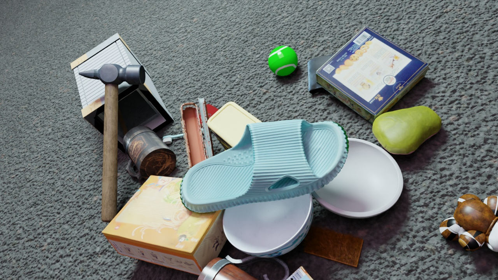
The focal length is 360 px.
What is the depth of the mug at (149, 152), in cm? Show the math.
Opposite edges: (127, 132), (168, 175)
Real span ≈ 12.9 cm
Span in the image = √((168 - 127)² + (175 - 132)²) = 59 px
Distance from the camera = focal length · real span / span in the image = 360 · 12.9 / 59 = 78.7 cm
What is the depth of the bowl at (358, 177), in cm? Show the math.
Opposite edges: (382, 148), (339, 215)
Real span ≈ 12.8 cm
Span in the image = √((382 - 339)² + (215 - 148)²) = 80 px
Distance from the camera = focal length · real span / span in the image = 360 · 12.8 / 80 = 57.6 cm
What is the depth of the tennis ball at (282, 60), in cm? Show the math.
Opposite edges: (282, 45), (282, 76)
Real span ≈ 6.8 cm
Span in the image = 76 - 45 = 31 px
Distance from the camera = focal length · real span / span in the image = 360 · 6.8 / 31 = 79.0 cm
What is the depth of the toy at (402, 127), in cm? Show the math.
Opposite edges: (372, 127), (441, 127)
Real span ≈ 11.4 cm
Span in the image = 441 - 372 = 69 px
Distance from the camera = focal length · real span / span in the image = 360 · 11.4 / 69 = 59.5 cm
